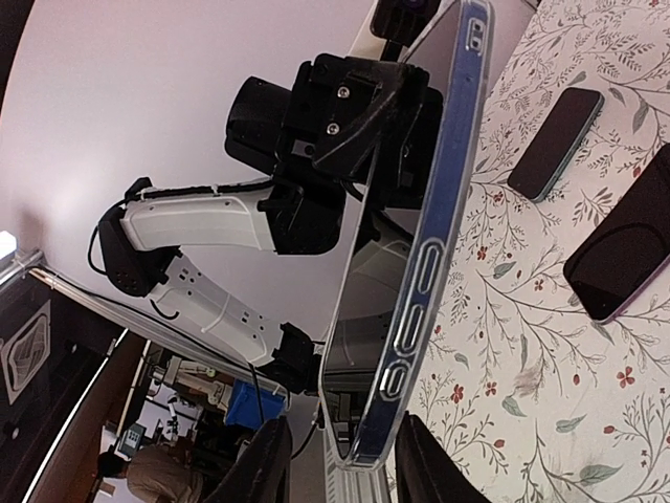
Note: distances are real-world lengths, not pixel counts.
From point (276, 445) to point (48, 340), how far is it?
4705 millimetres

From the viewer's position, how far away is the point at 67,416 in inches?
136.03

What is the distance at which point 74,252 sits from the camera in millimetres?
675

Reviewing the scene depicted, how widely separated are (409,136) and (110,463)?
317.5 cm

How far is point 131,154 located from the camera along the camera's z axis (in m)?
0.603

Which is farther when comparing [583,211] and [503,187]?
[503,187]

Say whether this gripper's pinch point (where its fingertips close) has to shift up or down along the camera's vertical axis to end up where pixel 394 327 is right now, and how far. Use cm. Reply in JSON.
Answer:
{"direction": "up", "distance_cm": 3.4}

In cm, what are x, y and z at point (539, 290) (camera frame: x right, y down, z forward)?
(18.3, 3.7, 28.5)

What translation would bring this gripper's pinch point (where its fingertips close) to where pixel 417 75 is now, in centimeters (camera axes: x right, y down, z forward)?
(2.8, -11.5, 2.4)

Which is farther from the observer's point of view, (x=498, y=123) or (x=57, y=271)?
(x=57, y=271)

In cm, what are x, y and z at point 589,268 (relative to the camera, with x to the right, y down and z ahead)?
(19.6, 1.5, 22.9)

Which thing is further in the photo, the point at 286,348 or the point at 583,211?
the point at 286,348

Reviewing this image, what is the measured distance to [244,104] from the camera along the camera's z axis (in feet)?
0.828

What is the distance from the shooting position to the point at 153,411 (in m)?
3.201

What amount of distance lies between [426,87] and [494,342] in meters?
0.270

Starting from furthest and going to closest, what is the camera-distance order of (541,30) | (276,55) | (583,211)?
(276,55), (541,30), (583,211)

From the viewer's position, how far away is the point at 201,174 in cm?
63.3

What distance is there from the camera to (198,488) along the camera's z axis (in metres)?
2.169

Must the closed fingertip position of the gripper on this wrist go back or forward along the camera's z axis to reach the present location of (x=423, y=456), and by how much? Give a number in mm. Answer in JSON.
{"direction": "back", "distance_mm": 24}

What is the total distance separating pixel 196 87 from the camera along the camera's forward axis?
1.856 ft

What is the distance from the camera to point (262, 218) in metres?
0.312

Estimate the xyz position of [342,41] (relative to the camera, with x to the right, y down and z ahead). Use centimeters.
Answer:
(1.1, -36.4, 55.3)

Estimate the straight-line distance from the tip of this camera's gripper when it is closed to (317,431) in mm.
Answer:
551

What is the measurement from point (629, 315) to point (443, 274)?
0.212 m

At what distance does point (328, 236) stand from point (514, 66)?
45.5 cm

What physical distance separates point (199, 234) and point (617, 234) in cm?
37.2

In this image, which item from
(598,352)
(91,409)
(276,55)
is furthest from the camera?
(91,409)
